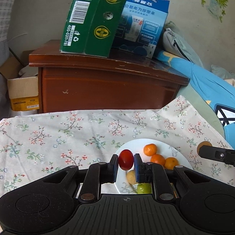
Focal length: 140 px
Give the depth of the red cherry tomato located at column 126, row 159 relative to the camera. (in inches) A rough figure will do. 5 inches
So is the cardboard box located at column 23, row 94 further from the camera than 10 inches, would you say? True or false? True
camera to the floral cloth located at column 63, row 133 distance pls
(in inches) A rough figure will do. 12 inches
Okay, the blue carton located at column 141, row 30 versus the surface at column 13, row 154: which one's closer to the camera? The surface at column 13, row 154
